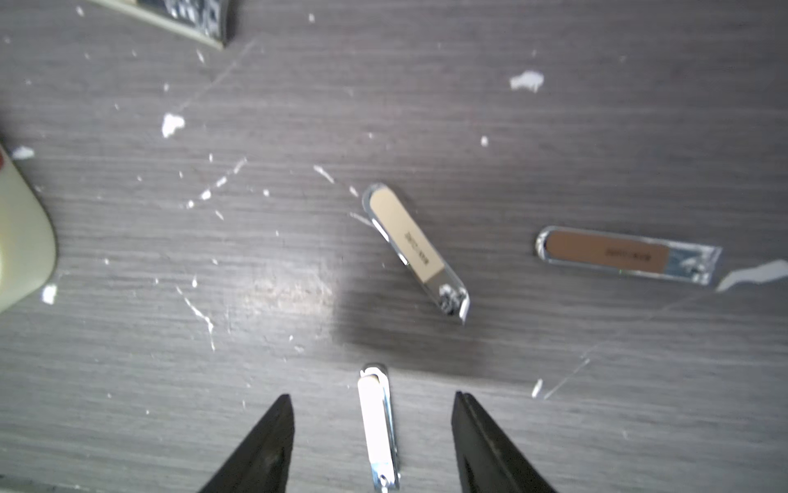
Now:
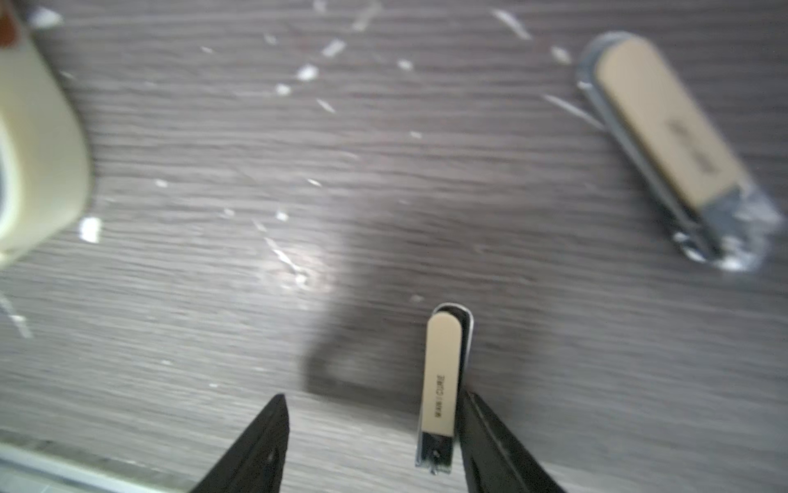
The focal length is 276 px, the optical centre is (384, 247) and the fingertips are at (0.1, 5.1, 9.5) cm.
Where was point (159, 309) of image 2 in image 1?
[103, 353]
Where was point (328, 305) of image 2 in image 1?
[230, 346]
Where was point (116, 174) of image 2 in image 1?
[72, 255]
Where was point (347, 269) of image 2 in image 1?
[242, 319]
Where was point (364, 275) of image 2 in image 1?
[254, 323]
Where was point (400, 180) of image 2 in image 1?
[270, 261]
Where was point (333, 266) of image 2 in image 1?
[232, 317]
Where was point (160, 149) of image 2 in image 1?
[106, 239]
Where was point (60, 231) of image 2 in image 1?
[27, 295]
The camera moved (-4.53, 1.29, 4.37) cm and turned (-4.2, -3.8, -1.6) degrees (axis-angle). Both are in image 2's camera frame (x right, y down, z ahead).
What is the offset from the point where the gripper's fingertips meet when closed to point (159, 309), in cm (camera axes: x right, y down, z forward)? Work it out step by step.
Match in image 1: (103, 353)
Lens distortion: small
With the camera's turn undone = (103, 353) rotated by (4.2, 3.8, 1.6) degrees = (141, 318)
Disparity in x = 141 - 159 = -18 px
Pixels from centre = 141 - 384 = -243 px
Depth = (focal length * move right - pixels from centre * move ahead) / disparity = (276 * (-4.53) - (-243) * 4.37) / (-18) = (-1250.28 - (-1061.91)) / (-18) = -188.37 / (-18) = 10.5 cm
Right of the camera: about -8.6 cm
Down from the camera: about 2.2 cm
From the fingertips = (right, down, depth) - fingertips = (-8.6, 2.2, 10.5) - (0.1, 5.1, 9.5) = (-8.7, -2.9, 1.0) cm
Would the fingertips close on that exact spot? no
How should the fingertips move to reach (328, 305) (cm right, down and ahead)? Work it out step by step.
Match in image 1: (230, 346)
Lens distortion: small
With the camera's turn undone = (230, 346) rotated by (4.2, 3.8, 1.6) degrees = (254, 317)
Disparity in x = 254 - 328 = -74 px
Pixels from centre = 254 - 384 = -130 px
Depth = (focal length * move right - pixels from centre * move ahead) / disparity = (276 * (-4.53) - (-130) * 4.37) / (-74) = (-1250.28 - (-568.1)) / (-74) = -682.18 / (-74) = 9.2 cm
Right of the camera = (x - centre x) * depth / focal length = (328 - 384) * 9.2 / 276 = -1.9 cm
Down from the camera = (y - centre y) * depth / focal length = (305 - 247) * 9.2 / 276 = 1.9 cm
From the fingertips = (right, down, depth) - fingertips = (-1.9, 1.9, 9.2) - (0.1, 5.1, 9.5) = (-2.0, -3.2, -0.3) cm
Would the fingertips close on that exact spot? no
